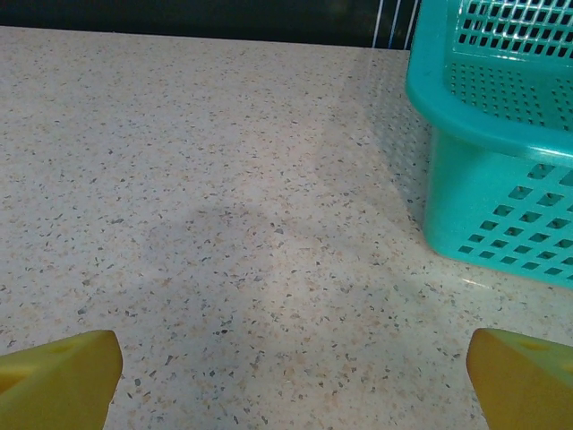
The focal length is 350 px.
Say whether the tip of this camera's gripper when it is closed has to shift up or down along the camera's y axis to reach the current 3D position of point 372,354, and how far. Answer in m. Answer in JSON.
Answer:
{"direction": "down", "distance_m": 0.029}

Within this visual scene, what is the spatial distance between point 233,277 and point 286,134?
0.136 m

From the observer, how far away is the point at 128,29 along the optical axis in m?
0.430

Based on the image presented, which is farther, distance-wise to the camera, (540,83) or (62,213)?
(540,83)

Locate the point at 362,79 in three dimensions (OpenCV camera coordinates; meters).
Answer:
(0.073, -0.137, 0.344)

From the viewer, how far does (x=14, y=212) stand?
0.723 feet

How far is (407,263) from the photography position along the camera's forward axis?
199 mm

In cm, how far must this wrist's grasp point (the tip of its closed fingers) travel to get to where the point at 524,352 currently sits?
5.3

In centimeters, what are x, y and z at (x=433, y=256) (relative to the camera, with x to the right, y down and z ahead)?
(8.5, 2.2, 20.3)

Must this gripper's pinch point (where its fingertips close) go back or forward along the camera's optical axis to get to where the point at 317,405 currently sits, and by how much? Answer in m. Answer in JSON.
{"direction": "forward", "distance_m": 0.057}

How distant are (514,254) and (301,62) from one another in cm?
28.5

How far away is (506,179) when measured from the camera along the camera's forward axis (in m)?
0.132

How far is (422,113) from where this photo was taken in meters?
0.119

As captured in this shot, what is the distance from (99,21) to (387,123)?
37.9 centimetres

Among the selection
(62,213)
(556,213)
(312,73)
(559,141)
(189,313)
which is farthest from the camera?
(312,73)

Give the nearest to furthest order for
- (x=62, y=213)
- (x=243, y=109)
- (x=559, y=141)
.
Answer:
(x=559, y=141)
(x=62, y=213)
(x=243, y=109)

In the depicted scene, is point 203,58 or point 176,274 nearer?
point 176,274

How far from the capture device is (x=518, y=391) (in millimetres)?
74

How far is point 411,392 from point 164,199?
0.590 ft

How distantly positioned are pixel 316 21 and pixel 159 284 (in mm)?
353

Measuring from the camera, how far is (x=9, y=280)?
18.8cm

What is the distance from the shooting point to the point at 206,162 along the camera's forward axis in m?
0.255

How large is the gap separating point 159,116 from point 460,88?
0.271 m

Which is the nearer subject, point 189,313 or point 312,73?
point 189,313

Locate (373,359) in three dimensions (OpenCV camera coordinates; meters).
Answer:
(0.040, 0.066, 0.163)

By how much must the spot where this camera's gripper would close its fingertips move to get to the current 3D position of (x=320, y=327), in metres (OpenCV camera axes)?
(0.015, 0.019, 0.080)

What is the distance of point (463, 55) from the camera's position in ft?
1.180
